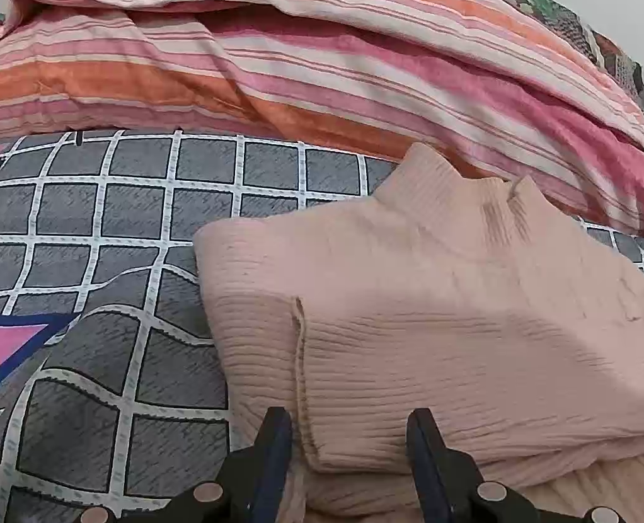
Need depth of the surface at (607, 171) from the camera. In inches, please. 11.7 in
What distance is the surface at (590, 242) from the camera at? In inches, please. 10.9 in
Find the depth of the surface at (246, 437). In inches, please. 4.7 in
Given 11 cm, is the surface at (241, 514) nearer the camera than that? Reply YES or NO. YES
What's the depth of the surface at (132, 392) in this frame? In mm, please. 120 mm
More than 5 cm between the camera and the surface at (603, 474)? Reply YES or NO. YES
